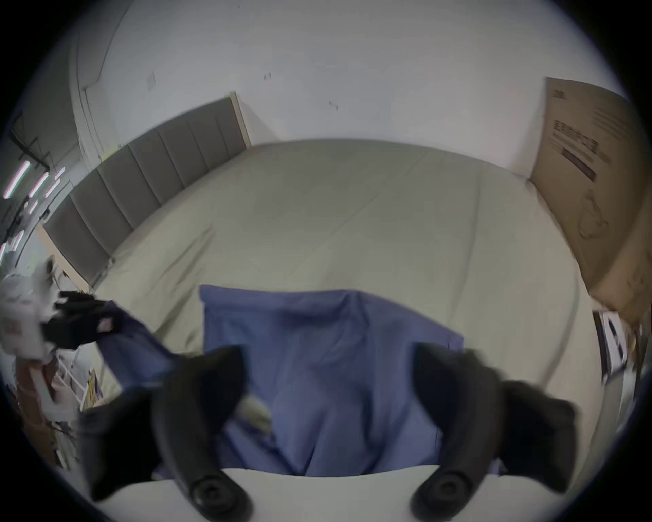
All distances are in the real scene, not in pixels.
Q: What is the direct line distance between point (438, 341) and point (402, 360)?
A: 4.9cm.
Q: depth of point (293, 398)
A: 16.2cm.
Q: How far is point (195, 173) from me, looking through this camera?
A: 75.2cm.
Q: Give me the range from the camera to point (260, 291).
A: 26.5cm.
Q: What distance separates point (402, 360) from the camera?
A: 17.9cm.
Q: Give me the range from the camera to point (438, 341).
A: 18.5cm.
